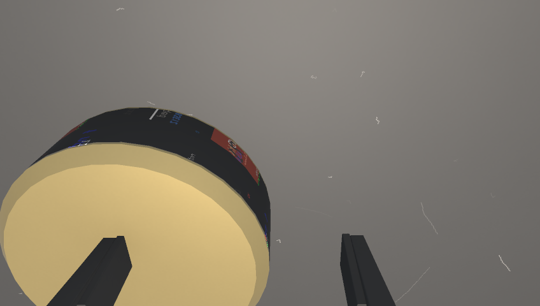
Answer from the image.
[request] How far away from the viewer does the point at x=506, y=214 sit?
[reply] Its depth is about 5.8 inches.
[request] Which has more distance from the camera: the point at x=177, y=37 or the point at x=2, y=198?
[reply] My answer is the point at x=2, y=198.
[request] what is distance of the can at pixel x=148, y=198 to the camera
[reply] About 4.1 inches from the camera.
[request] Give me the range from the camera to the point at x=316, y=76.
[reply] Looks like 4.9 inches.
[request] Estimate depth: the point at x=138, y=122.
[reply] I'd say 4.5 inches.
[request] What is the Euclidean distance between the can at pixel x=148, y=198 and the point at x=2, y=198?
[reply] That's roughly 3.3 inches.
[request] How far does the camera sit from the point at x=246, y=12?
[reply] It's about 4.5 inches away.
